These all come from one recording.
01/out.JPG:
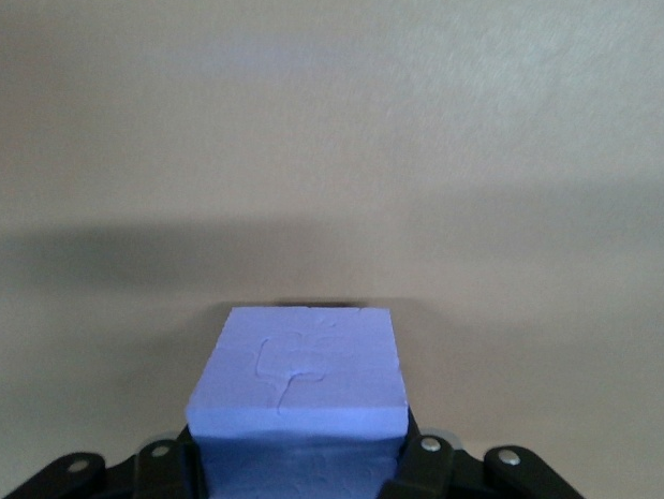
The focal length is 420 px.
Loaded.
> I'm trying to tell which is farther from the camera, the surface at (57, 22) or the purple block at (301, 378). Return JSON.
{"result": "surface at (57, 22)"}
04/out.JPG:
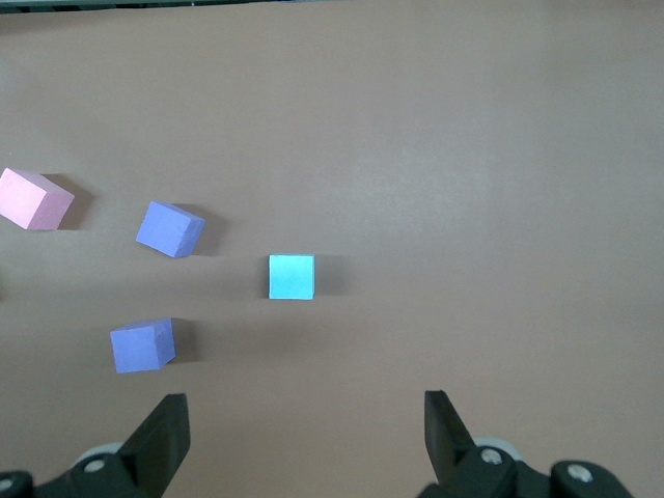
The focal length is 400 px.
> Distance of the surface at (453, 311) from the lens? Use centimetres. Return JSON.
{"result_cm": 59.8}
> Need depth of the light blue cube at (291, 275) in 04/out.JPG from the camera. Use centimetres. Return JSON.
{"result_cm": 53.8}
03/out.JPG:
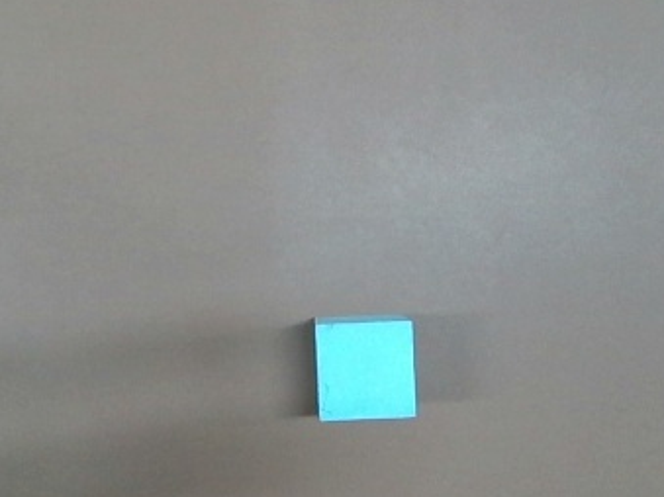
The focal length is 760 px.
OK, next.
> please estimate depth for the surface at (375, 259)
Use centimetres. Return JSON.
{"result_cm": 51.7}
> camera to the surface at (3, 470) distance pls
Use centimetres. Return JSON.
{"result_cm": 51.4}
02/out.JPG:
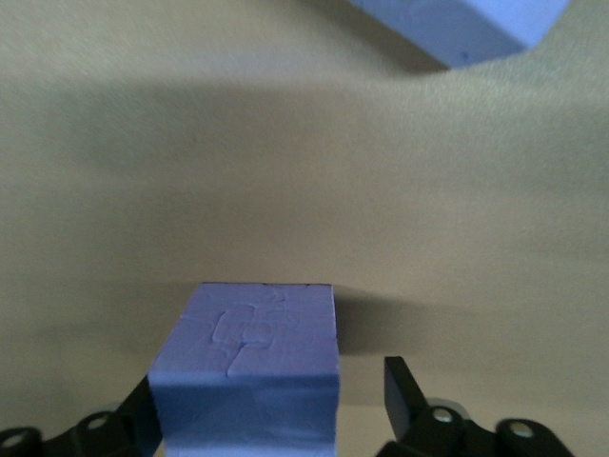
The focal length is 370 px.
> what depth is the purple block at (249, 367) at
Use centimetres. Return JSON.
{"result_cm": 11.4}
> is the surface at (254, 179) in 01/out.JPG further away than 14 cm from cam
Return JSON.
{"result": true}
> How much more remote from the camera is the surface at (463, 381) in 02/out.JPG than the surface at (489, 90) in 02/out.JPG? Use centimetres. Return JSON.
{"result_cm": 4.4}
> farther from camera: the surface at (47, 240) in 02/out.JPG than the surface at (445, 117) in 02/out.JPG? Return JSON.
{"result": true}
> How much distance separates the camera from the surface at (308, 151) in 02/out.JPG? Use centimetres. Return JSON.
{"result_cm": 15.0}
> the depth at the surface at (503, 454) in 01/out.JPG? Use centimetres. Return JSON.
{"result_cm": 10.5}
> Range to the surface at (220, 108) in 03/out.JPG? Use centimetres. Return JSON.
{"result_cm": 51.8}
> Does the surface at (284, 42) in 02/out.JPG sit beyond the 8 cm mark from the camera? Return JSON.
{"result": true}
